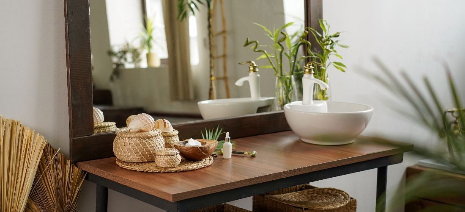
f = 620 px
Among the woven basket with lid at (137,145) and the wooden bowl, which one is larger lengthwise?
The woven basket with lid.
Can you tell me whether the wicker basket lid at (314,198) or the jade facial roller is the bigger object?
The wicker basket lid.
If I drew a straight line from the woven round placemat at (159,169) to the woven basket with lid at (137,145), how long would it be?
0.13 m.
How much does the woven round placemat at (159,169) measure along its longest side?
0.34 m.
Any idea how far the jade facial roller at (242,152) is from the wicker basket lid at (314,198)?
0.58 m.
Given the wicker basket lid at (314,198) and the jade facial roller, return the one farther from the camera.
The wicker basket lid.
